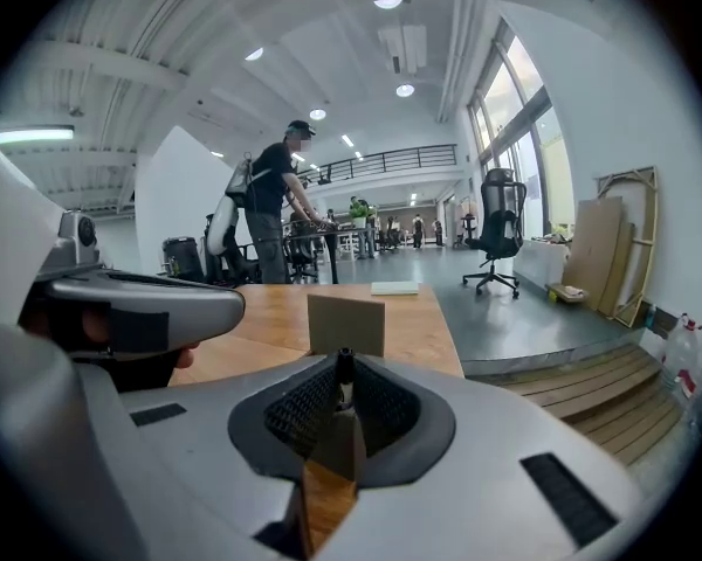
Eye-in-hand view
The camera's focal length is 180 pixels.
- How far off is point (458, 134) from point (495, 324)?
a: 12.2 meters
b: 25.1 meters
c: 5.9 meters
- c: 5.9 meters
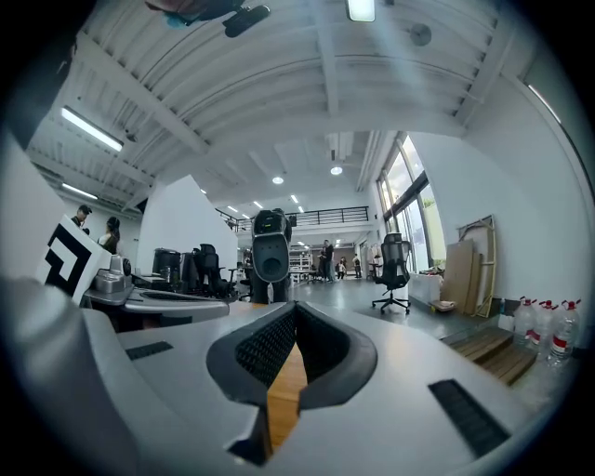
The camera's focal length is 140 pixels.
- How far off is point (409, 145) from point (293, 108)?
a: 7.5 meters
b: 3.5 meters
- b: 3.5 meters
